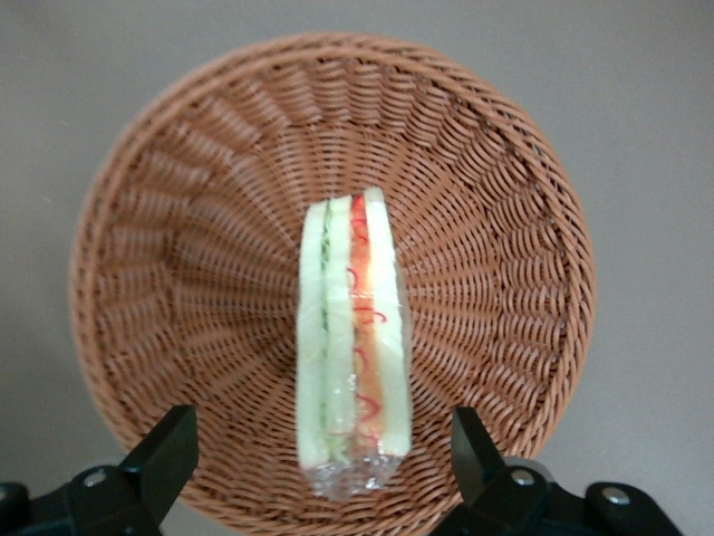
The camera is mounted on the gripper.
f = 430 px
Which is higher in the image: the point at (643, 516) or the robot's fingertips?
The robot's fingertips
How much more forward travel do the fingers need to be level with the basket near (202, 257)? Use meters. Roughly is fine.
~0.12 meters
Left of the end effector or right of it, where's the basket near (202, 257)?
Left
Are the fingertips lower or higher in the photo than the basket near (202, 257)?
Lower
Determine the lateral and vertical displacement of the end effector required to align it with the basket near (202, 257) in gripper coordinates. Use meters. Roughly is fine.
Left by 0.09 meters; up by 0.04 meters
